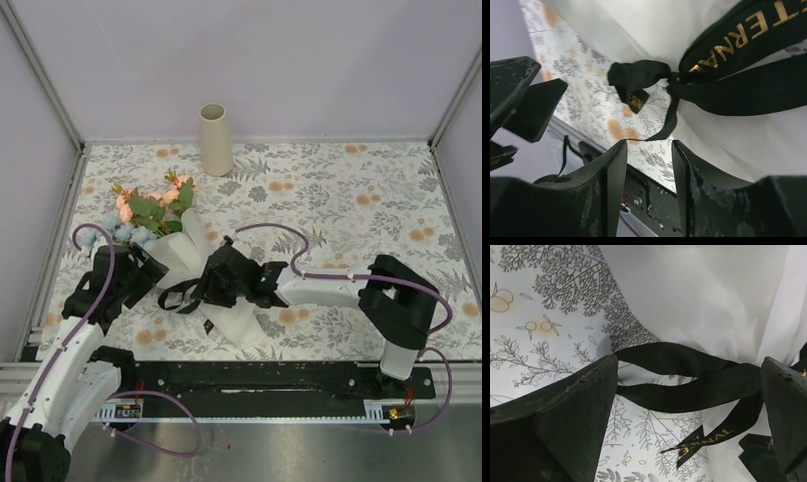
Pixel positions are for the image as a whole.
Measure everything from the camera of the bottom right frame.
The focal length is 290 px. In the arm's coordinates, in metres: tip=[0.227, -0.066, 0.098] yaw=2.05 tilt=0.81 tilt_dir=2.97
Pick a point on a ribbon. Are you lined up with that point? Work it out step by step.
Ribbon: at (676, 391)
Where the gripper would land if lowered straight down: (628, 324)
Error right in the picture ≈ 0.026 m
Error up in the picture ≈ -0.051 m
Picture right, in the arm's axes = (cos(yaw), sin(yaw)) = (cos(2.05), sin(2.05)) = (-0.461, 0.887)
Picture up, in the arm's axes = (-sin(yaw), cos(yaw)) = (-0.887, -0.461)
Move = error right × picture right + error up × picture up = 0.026 × (-0.461, 0.887) + (-0.051) × (-0.887, -0.461) = (0.033, 0.047) m
New position = tip + move = (0.227, -0.066) + (0.033, 0.047) = (0.260, -0.019) m
Length of the move = √(0.033² + 0.047²) = 0.057 m
Lined up (within 0.02 m)? 0.057 ≥ 0.02, so no
